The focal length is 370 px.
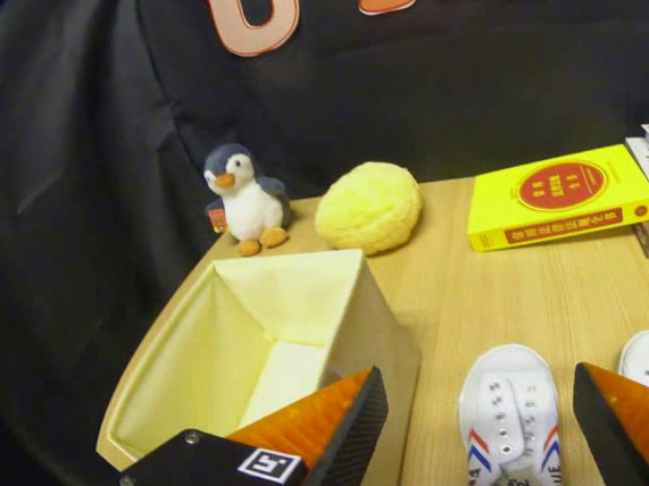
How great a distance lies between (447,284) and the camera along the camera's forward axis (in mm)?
450

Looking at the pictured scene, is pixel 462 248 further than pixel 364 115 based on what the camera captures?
No

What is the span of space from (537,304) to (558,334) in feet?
0.177

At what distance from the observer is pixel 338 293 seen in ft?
1.106

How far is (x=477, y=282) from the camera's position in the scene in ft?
1.408

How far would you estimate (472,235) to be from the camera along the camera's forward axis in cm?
46.5

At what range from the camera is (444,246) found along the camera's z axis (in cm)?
52.2

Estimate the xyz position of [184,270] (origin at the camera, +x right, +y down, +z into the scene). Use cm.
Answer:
(-44.0, 9.8, 109.2)

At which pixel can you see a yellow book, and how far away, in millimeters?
(558, 195), 417 millimeters

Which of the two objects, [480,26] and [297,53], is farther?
[297,53]

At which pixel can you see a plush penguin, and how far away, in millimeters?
(248,198), 683 millimeters

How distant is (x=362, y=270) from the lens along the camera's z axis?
0.296 metres

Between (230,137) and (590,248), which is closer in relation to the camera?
(590,248)

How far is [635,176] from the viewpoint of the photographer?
35.1 centimetres

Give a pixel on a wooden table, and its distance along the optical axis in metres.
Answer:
(599, 298), 0.318 metres

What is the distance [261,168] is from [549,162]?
0.730 metres

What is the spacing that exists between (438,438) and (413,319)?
171 mm

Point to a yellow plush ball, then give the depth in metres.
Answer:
[368,208], 0.517 metres

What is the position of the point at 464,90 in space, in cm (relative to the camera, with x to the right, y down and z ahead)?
(24.5, -33.7, 61.8)

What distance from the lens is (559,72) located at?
0.503 meters

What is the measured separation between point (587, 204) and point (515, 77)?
13.87 inches
